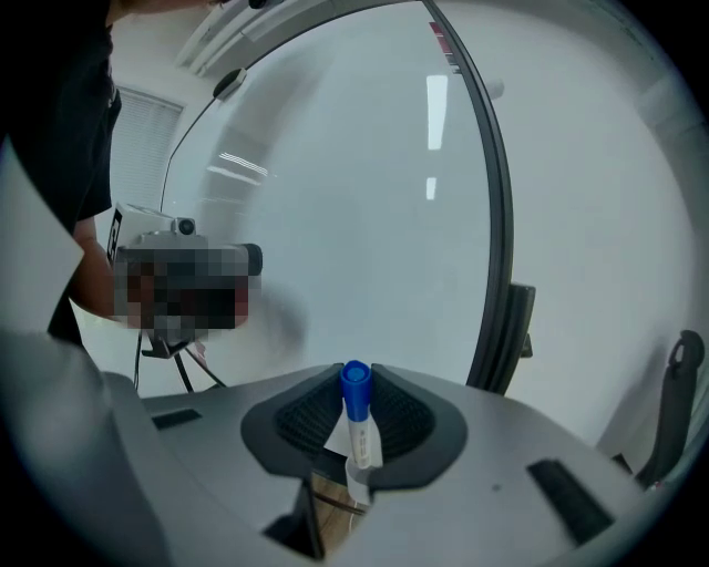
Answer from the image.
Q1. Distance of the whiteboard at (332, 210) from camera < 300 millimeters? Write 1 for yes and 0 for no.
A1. 1

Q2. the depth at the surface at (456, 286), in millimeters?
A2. 130 millimeters

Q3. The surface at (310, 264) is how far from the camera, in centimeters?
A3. 18.0 centimeters

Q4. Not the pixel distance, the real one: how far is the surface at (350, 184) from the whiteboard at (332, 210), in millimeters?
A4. 32 millimeters

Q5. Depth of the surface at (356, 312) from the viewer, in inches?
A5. 6.6 inches

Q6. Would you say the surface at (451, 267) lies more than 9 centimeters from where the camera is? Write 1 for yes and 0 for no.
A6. 1

